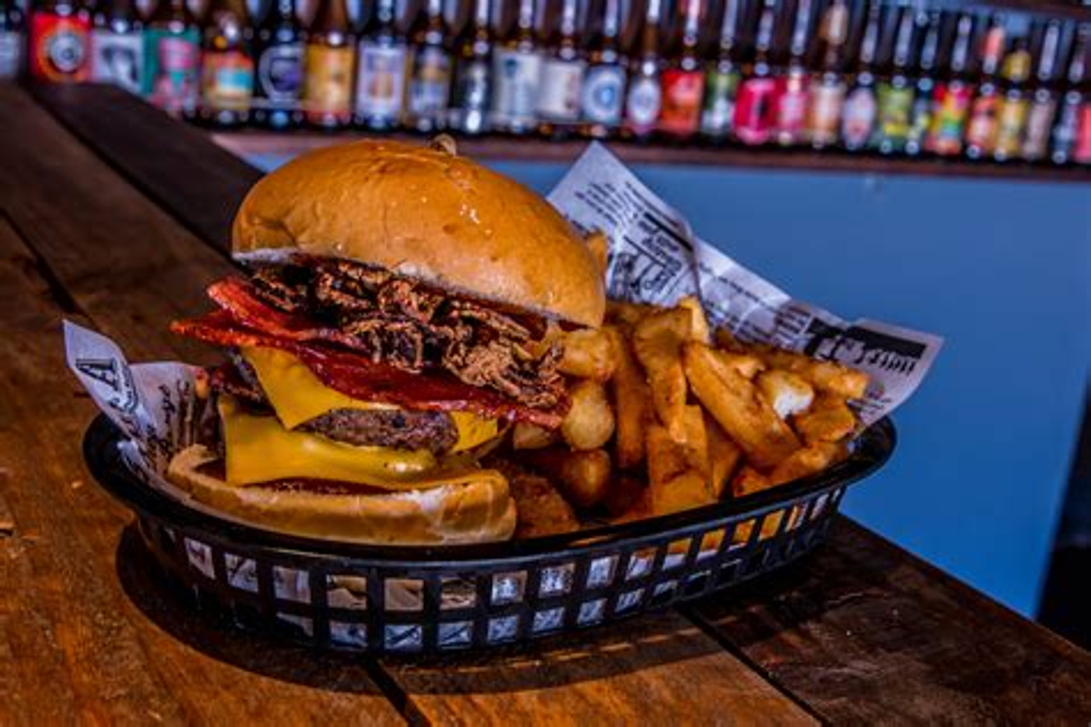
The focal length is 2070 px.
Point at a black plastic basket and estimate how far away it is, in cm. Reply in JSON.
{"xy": [477, 576], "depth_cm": 57.1}
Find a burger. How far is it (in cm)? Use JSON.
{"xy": [385, 348], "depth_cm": 62.4}
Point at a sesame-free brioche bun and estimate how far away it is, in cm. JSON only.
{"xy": [426, 224], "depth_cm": 63.7}
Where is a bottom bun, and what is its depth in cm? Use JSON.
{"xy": [362, 514], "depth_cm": 60.7}
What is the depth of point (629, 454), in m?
0.707
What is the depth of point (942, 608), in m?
0.639
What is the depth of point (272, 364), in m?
0.629
